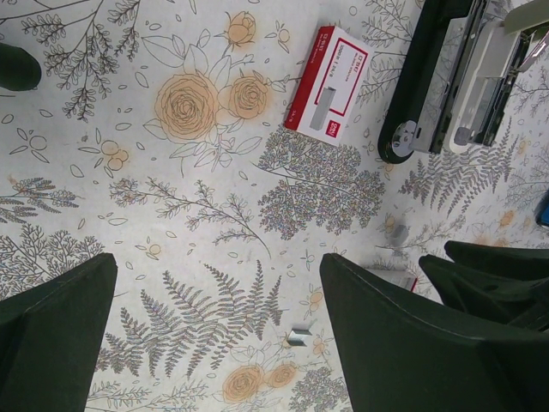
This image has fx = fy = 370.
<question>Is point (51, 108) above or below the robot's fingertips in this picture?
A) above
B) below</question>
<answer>A</answer>
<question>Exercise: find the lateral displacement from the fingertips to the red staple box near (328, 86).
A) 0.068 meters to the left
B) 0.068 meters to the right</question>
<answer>B</answer>
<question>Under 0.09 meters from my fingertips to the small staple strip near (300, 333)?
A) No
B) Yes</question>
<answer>A</answer>
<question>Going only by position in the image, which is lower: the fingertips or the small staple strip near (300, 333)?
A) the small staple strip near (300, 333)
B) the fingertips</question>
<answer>A</answer>
